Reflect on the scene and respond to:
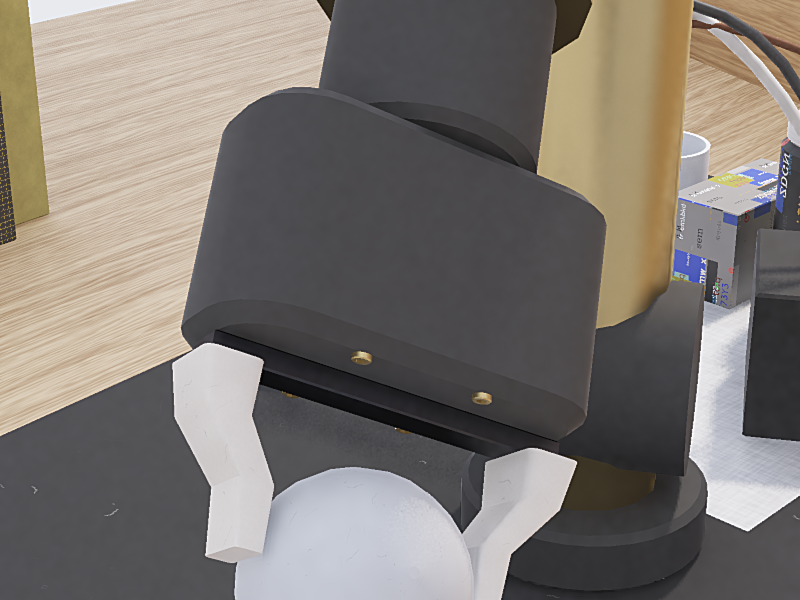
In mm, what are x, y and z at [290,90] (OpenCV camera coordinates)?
(-27, -51, 378)

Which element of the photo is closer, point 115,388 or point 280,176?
point 280,176

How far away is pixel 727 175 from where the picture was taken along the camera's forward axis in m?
1.21

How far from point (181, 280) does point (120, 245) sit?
29.3 cm

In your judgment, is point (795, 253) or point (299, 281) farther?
point (795, 253)

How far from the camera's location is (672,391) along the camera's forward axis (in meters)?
0.78

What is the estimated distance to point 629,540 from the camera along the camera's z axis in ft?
2.64

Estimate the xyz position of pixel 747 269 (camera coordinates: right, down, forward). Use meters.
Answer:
(0.260, -0.023, 1.158)

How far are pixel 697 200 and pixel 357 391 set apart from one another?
81.7 cm

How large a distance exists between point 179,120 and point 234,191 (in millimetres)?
4574

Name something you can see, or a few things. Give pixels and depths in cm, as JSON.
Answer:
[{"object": "box", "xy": [724, 230], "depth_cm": 113.9}]

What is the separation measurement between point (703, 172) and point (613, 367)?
1.567ft

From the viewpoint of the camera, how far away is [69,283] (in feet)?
12.01

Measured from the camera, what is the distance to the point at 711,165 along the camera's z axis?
4437 mm

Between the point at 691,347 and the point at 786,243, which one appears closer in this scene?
the point at 691,347

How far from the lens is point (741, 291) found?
1.16 metres

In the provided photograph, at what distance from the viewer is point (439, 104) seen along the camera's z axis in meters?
0.39

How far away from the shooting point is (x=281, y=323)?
1.168ft
